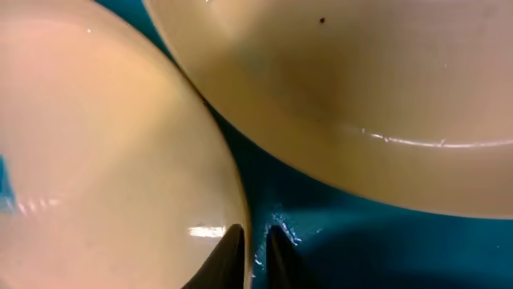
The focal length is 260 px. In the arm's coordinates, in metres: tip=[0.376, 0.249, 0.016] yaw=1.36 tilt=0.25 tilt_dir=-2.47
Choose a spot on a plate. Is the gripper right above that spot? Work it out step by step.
Plate: at (105, 160)
Going straight down, the gripper lands at: (261, 215)
Gap right in the picture ≈ -0.073 m
Gap up in the picture ≈ 0.018 m
Picture right, in the arm's axes = (cos(yaw), sin(yaw)) = (cos(1.36), sin(1.36)) = (0.209, 0.978)
Picture up, in the arm's axes = (-sin(yaw), cos(yaw)) = (-0.978, 0.209)
Move = gap right × picture right + gap up × picture up = -0.073 × (0.209, 0.978) + 0.018 × (-0.978, 0.209) = (-0.033, -0.068) m
Target = tip + move = (0.376, 0.249) + (-0.033, -0.068) = (0.343, 0.181) m
Length of the move = √((-0.033)² + (-0.068)²) = 0.076 m
Lined up (within 0.02 m)? 0.076 ≥ 0.02, so no
